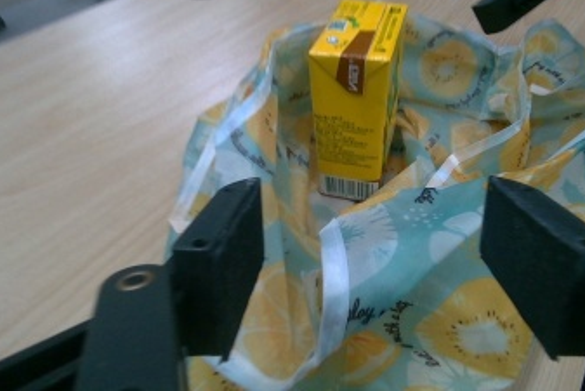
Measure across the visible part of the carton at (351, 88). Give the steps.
True size: about 11.9 cm
Edge pixels: (339, 197), (361, 0)
Size in the image = sqrt((361 - 339)^2 + (197 - 0)^2) = 198 px
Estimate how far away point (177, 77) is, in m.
0.36
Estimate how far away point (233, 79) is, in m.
0.36
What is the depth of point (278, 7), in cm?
45.4
